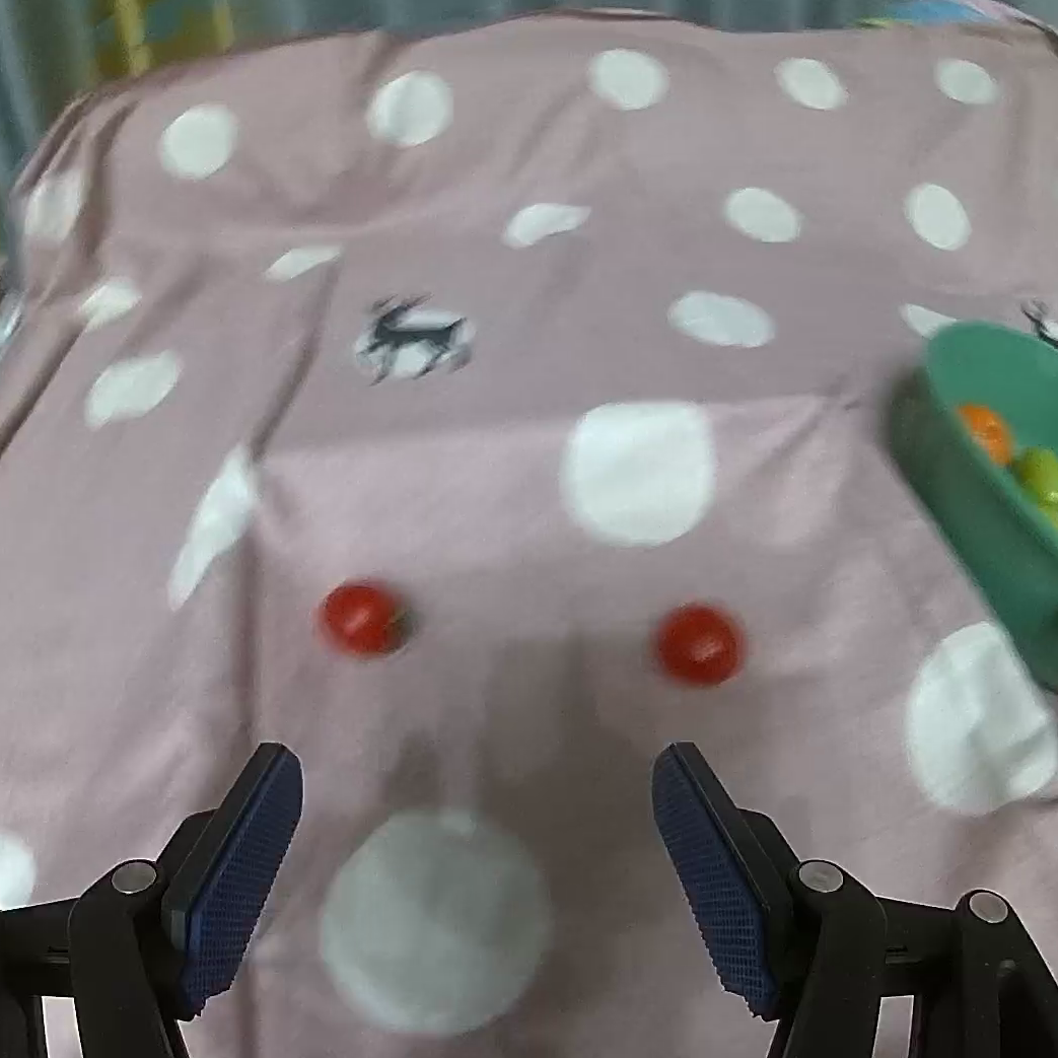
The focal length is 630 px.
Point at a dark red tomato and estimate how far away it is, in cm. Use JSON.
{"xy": [697, 643], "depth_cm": 19.6}
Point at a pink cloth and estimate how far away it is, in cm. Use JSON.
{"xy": [477, 1004], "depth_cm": 14.9}
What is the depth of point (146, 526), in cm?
27.2
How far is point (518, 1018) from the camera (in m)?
0.145
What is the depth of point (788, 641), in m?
0.213
